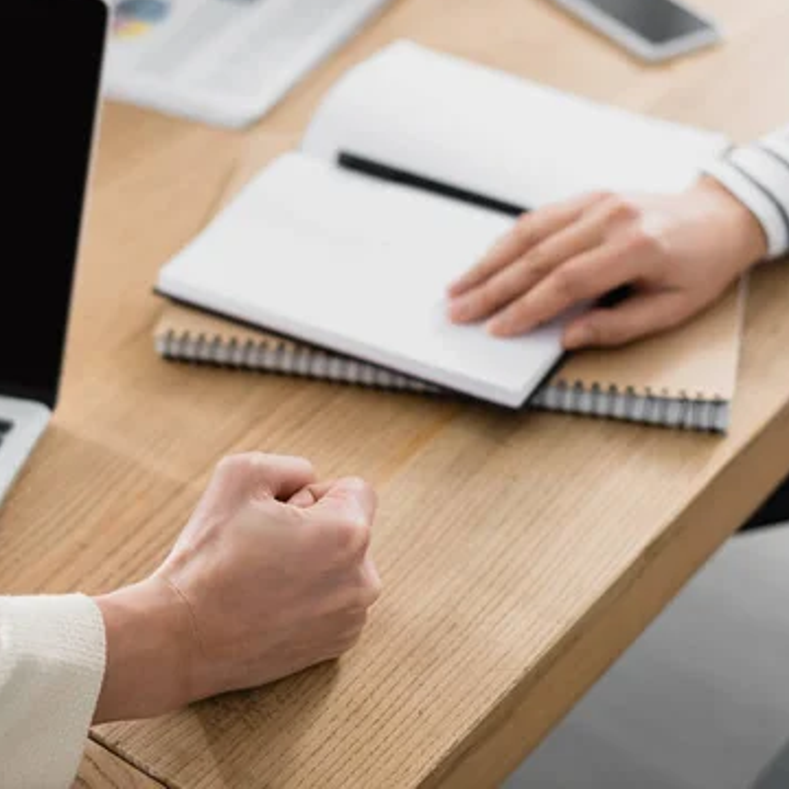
Which one is more distant from the lens: the white smartphone at <627, 9> or the striped sleeve cuff at <779, 196>? Answer in a sentence.
Answer:
The more distant is the white smartphone.
How far off is the spiral notebook at <406, 246> from whoever took this picture? Answer in a sentence.
Answer:
It's roughly 115.0 cm from the lens.
What's the z-distance of the black pen at <426, 185> from the camera? Answer in a sentence.
Answer:
I'd estimate 119.9 cm.
Judging from the image, how far is the black pen at <426, 185> from the spiral notebook at <406, 246>? Answer in a sentence.
Answer:
I get 6.2 cm.
